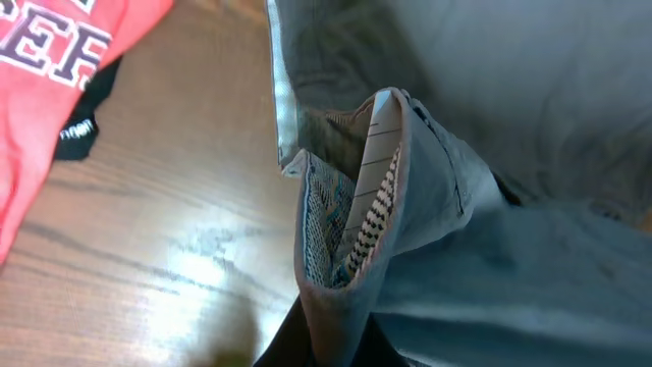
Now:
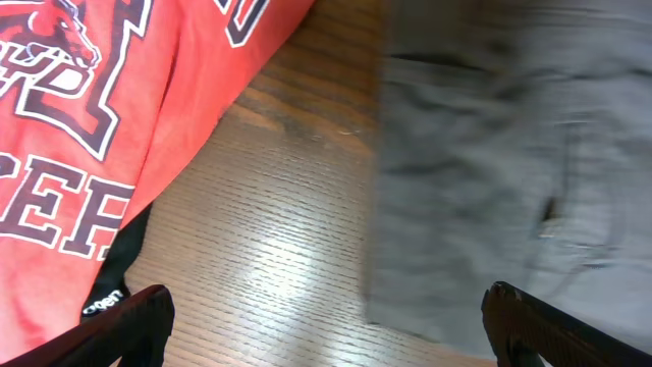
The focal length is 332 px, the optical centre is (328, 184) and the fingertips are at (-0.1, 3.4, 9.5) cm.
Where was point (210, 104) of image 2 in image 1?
out of view
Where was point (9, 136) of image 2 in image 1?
out of view
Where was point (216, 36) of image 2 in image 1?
out of view
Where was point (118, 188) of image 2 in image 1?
[100, 35]
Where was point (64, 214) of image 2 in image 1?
[54, 49]
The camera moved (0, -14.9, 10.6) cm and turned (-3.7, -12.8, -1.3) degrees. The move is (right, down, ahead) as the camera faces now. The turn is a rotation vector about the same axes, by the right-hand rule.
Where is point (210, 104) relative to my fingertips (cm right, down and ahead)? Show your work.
In image 1: out of view, so can't triangulate
Estimated depth ≈ 19.2 cm
Right of the camera = (x - centre x) · depth / focal length = (210 - 328) · 19.2 / 332 = -6.8 cm
Down from the camera = (y - centre y) · depth / focal length = (104 - 184) · 19.2 / 332 = -4.6 cm
Offset = (right, down, depth) - fingertips = (-6.8, -4.6, 19.2) - (-0.1, 3.4, 9.5) = (-6.7, -8.0, 9.7) cm
Would the fingertips close on that exact spot? no
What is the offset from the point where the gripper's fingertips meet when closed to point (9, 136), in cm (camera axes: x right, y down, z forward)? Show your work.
In image 1: out of view, so can't triangulate
Estimated depth ≈ 18.3 cm
Right of the camera ≈ -17.8 cm
Down from the camera ≈ -2.7 cm
Offset = (right, down, depth) - fingertips = (-17.8, -2.7, 18.3) - (-0.1, 3.4, 9.5) = (-17.7, -6.1, 8.8) cm
Would the fingertips close on that exact spot? no
